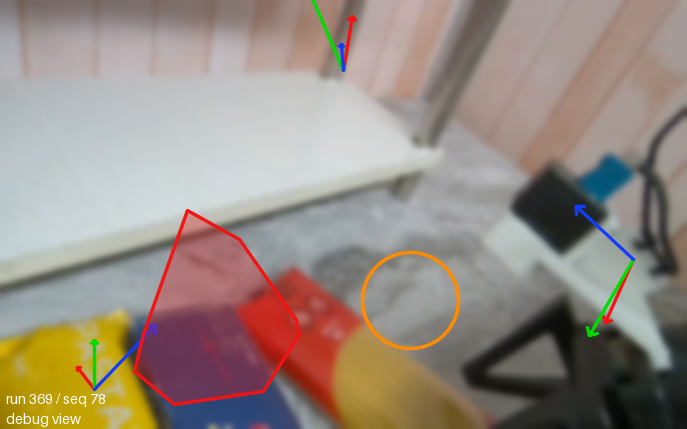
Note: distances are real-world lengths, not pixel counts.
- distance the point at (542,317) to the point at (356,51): 59.6 centimeters
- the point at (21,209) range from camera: 25.3 centimeters
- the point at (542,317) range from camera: 29.4 centimeters
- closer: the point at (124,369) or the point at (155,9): The point at (124,369)
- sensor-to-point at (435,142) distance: 53.7 centimeters
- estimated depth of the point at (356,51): 79.7 centimeters
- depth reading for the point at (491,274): 51.4 centimeters
